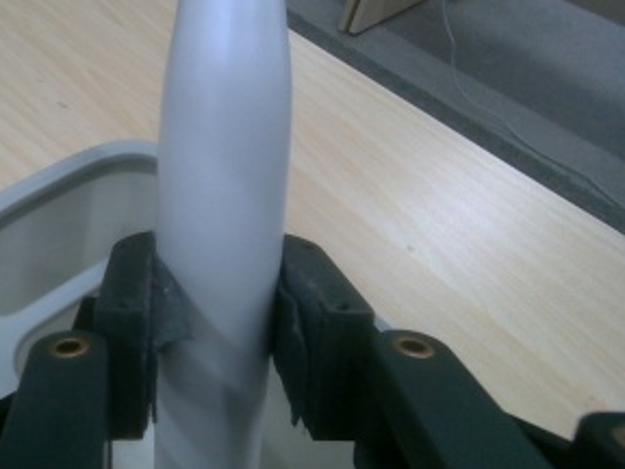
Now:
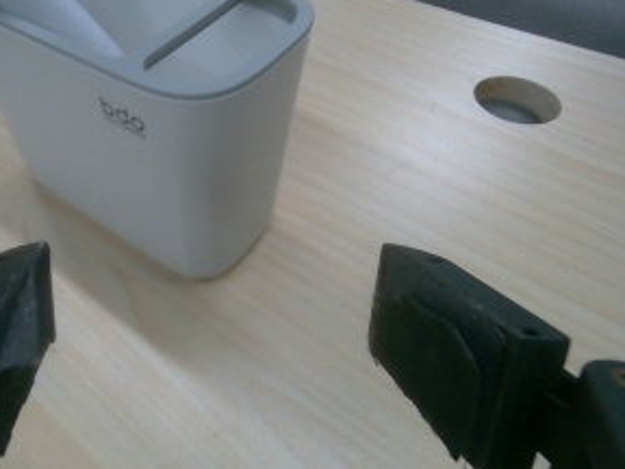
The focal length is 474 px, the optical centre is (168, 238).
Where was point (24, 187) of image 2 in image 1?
hidden
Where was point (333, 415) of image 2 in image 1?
out of view
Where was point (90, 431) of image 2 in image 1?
out of view
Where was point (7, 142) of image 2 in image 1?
hidden
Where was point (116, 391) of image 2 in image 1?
out of view
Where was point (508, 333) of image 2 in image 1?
on the gripper
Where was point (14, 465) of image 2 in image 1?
out of view
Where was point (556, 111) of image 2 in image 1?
out of view
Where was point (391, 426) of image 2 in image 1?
out of view
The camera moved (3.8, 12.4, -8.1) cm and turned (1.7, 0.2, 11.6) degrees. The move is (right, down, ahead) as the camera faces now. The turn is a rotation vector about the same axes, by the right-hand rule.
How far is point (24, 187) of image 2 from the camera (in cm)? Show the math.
In image 1: hidden, so can't triangulate
Estimated depth ≈ 27.6 cm
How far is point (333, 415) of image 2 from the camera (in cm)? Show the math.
In image 1: out of view, so can't triangulate
Estimated depth ≈ 19.4 cm
